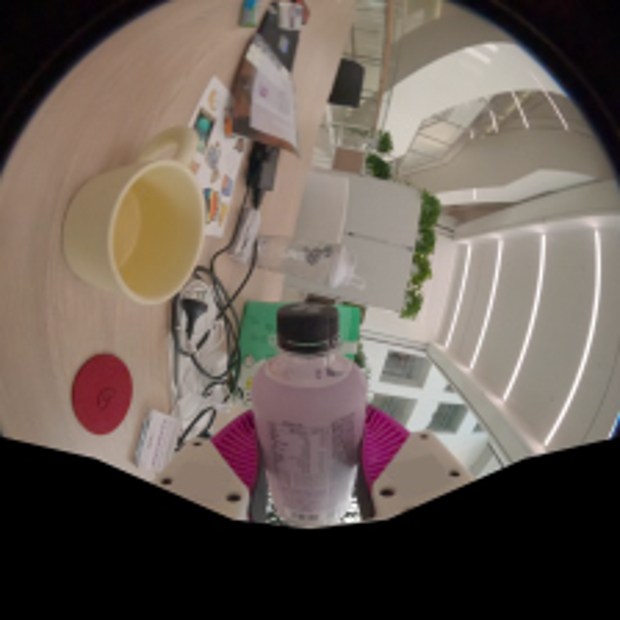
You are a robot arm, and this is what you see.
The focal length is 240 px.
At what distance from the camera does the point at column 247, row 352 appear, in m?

0.497 meters.

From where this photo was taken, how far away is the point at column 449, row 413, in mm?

5735 millimeters.

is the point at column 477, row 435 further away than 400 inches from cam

No.

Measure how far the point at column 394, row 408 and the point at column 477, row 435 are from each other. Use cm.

263.9 centimeters.

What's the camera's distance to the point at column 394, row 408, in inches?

242.2 inches.

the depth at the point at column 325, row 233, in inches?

35.4 inches.

